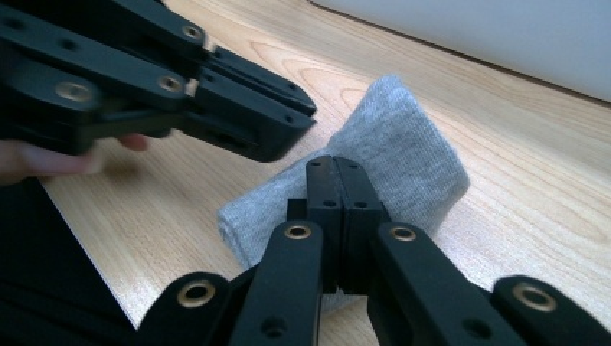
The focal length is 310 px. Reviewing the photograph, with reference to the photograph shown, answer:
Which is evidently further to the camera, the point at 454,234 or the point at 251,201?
the point at 454,234

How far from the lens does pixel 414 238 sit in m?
0.066

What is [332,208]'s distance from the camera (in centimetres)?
7.1

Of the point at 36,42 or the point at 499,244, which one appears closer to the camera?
the point at 36,42

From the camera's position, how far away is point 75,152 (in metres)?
0.080

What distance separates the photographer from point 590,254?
0.110 meters

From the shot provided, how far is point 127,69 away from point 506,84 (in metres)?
0.172

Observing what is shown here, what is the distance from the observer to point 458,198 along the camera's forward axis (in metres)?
0.093

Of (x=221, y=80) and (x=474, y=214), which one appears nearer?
(x=221, y=80)

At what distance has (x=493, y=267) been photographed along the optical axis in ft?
0.363

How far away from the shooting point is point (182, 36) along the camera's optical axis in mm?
95

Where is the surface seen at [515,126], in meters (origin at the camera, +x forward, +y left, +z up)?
(0.145, -0.098, 0.022)

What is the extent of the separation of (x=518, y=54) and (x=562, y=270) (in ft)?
0.342

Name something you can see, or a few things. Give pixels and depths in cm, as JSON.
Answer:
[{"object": "soft grey ribbed-knit sock", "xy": [389, 154], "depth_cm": 8.4}]

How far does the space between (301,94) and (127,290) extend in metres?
0.099

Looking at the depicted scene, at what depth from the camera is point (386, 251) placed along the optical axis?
6.2 centimetres

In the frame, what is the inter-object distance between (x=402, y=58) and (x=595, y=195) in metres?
0.111

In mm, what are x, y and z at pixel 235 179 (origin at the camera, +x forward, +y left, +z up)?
(143, 32, -3)
